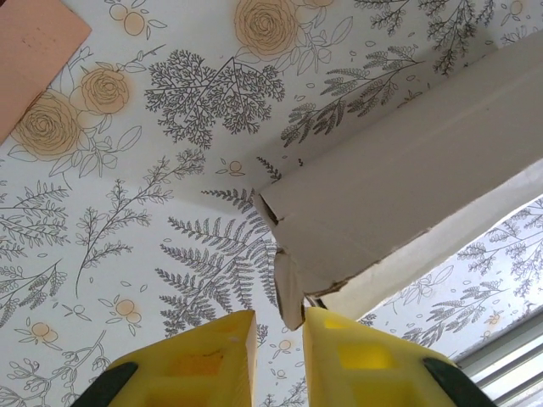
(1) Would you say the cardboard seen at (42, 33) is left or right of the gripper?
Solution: left
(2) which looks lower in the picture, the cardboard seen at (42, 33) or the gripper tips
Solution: the gripper tips
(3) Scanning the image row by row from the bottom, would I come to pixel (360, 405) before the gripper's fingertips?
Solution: yes
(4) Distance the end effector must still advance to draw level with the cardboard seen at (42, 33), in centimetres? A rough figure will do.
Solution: 13
